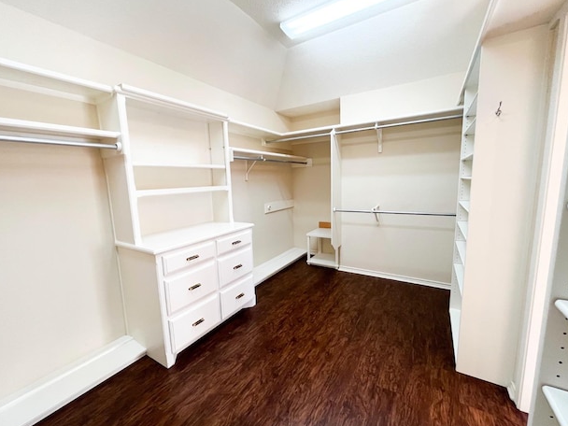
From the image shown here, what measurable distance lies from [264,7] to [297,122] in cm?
194

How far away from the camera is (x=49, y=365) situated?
1566 mm

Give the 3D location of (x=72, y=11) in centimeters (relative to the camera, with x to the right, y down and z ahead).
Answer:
(-132, -126, 148)

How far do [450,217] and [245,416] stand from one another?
2.74 metres

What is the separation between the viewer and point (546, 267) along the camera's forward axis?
124 centimetres

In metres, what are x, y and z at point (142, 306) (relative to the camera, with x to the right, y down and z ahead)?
(-1.06, 0.70, 1.79)

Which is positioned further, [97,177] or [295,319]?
[295,319]

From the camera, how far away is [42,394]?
1.45 metres

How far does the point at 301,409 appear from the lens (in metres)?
1.41

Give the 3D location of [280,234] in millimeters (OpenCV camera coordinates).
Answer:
(-54, 355, 3916)

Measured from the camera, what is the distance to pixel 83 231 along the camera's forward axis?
1695 mm

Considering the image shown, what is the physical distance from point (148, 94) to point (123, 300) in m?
1.58

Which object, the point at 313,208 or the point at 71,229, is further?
the point at 313,208

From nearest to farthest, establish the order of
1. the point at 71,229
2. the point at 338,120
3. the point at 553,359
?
the point at 553,359 < the point at 71,229 < the point at 338,120

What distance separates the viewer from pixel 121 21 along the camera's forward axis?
168cm

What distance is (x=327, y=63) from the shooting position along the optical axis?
2819 millimetres

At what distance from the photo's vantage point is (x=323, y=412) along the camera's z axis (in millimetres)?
1395

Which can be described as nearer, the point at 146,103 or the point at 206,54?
the point at 146,103

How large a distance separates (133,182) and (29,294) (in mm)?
917

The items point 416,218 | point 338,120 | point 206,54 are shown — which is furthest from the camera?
point 338,120

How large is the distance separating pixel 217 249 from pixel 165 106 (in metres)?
1.19

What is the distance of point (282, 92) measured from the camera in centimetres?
334

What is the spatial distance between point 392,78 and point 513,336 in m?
2.60
